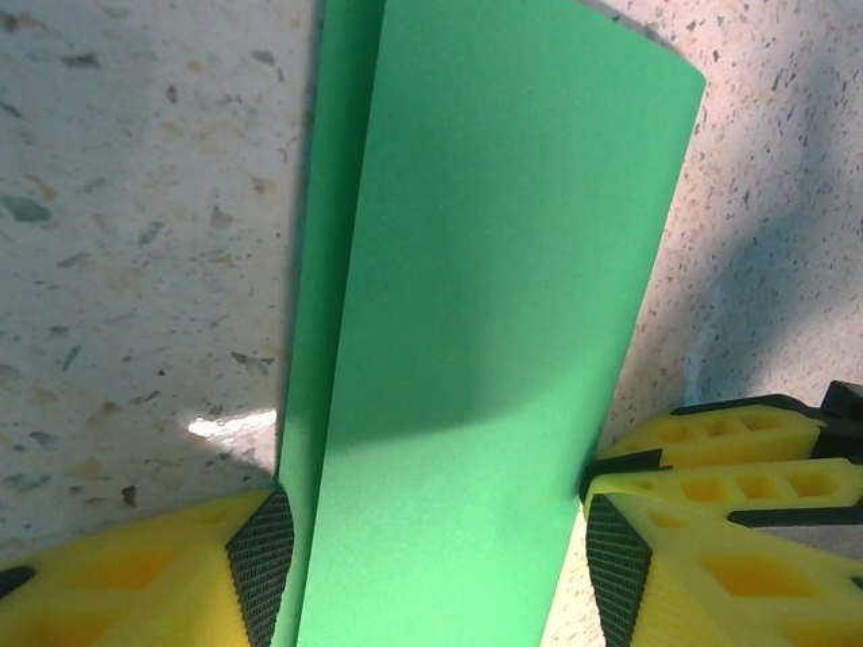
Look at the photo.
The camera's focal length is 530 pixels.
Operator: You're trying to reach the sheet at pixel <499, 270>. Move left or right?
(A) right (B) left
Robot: A
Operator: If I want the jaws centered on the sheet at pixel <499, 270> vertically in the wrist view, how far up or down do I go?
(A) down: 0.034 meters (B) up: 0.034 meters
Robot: B
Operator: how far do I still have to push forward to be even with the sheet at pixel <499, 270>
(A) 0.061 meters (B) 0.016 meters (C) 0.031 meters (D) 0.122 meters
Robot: C
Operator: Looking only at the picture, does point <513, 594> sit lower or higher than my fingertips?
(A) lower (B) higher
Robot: A
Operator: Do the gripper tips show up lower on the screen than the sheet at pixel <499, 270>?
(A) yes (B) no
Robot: A
